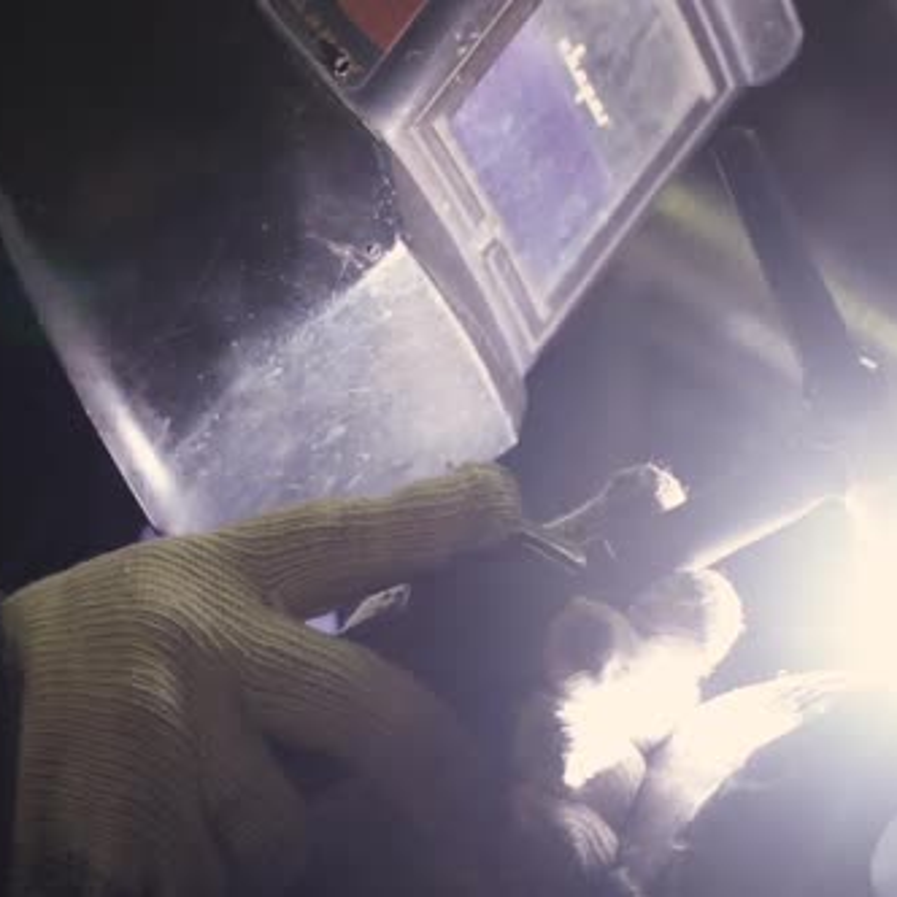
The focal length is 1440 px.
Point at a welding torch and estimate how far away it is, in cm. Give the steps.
Position in the image: (822, 393)
Opposite edges: (709, 566), (757, 139)
Apparent span = sqrt((757 - 709)^2 + (566 - 139)^2) = 430 px
True span ≈ 16.0 cm
Depth = focal length * true span / apparent span = 1440 * 16.0 / 430 = 53.6 cm
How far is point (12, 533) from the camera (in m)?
0.732
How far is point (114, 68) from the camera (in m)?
0.598
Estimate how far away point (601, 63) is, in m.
0.738
